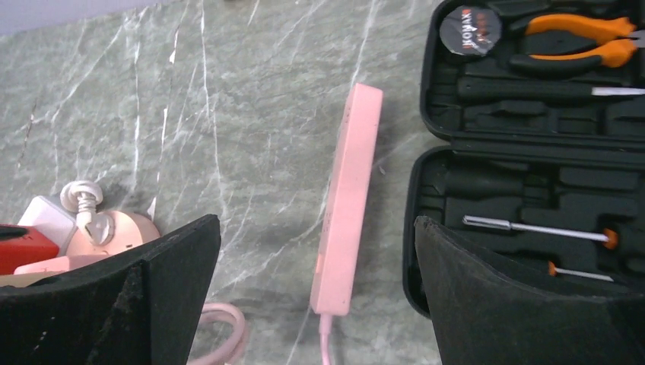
Hey, is the white plug seen at (81,194) within 80 cm of your fingertips right now?

yes

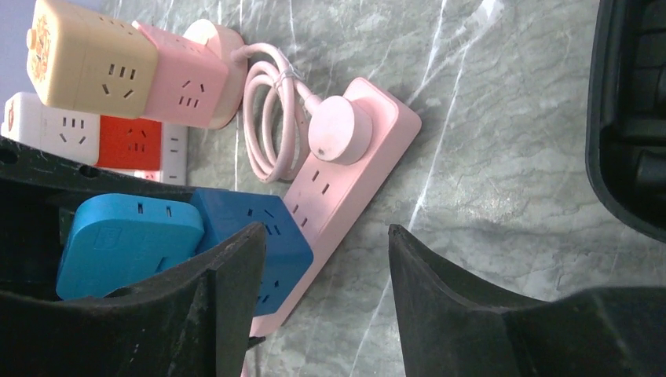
Hey, is the socket seen at (331,192) within 3.5 cm of your fingertips right now?

no

